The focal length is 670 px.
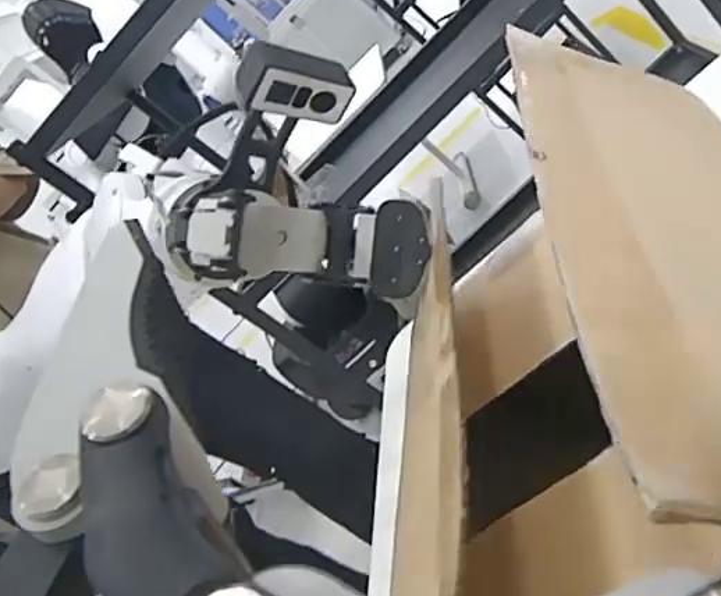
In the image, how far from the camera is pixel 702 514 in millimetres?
114

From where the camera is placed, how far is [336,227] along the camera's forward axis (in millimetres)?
418

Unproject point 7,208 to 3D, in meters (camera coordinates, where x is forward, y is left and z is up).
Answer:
(0.986, 0.459, 0.119)

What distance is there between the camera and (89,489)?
0.084m

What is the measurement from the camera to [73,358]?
0.103 metres

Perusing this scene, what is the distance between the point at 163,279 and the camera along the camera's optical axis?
0.375ft

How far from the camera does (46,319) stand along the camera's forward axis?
0.595 m

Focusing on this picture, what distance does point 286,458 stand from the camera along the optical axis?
48.15 inches

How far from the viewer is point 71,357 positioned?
103mm

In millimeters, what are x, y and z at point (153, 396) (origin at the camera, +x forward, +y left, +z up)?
(91, 24, -11)

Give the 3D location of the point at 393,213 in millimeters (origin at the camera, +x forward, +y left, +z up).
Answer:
(401, -18, 45)

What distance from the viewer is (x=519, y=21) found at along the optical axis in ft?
2.478
